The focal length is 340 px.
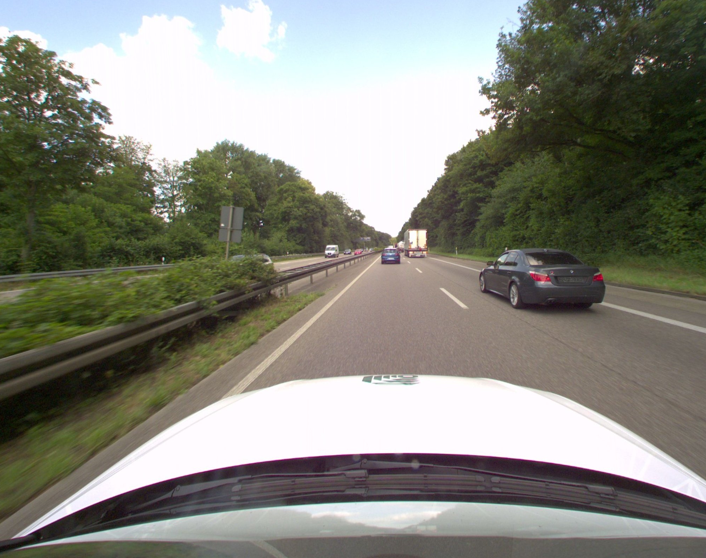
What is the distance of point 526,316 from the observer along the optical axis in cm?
711

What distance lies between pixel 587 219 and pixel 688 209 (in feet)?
21.8

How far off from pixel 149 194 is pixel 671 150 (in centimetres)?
6973

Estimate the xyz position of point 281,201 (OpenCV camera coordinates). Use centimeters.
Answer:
(-1501, -1658, 7413)

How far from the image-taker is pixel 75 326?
3.71 meters

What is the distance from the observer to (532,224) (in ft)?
86.1

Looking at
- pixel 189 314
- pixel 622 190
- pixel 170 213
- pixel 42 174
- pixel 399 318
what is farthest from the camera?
pixel 170 213

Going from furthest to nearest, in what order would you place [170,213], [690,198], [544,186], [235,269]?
[170,213] > [544,186] > [690,198] > [235,269]

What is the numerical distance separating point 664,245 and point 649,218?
133 cm

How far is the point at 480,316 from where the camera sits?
7.21 meters

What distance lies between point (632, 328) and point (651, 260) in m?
10.7

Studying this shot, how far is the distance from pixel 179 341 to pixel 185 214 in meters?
59.1

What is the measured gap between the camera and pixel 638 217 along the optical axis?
15.1 metres

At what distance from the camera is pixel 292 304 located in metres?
9.21

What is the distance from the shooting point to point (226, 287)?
7.16 metres

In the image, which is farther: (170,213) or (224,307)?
(170,213)

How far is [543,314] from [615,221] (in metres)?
13.2

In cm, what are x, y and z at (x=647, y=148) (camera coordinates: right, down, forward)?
(1414, -613, 1454)

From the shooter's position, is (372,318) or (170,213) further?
(170,213)

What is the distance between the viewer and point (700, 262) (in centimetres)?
1123

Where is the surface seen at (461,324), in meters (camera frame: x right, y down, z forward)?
(2.10, 0.86, 6.46)

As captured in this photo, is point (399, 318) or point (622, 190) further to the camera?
point (622, 190)

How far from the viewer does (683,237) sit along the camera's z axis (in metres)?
12.6
